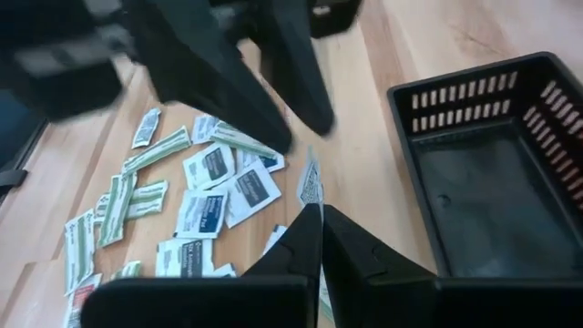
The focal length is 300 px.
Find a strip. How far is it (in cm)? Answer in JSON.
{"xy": [175, 142], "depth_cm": 34.9}
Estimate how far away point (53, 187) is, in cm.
37.8
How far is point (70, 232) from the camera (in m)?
0.324
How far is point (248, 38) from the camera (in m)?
0.158
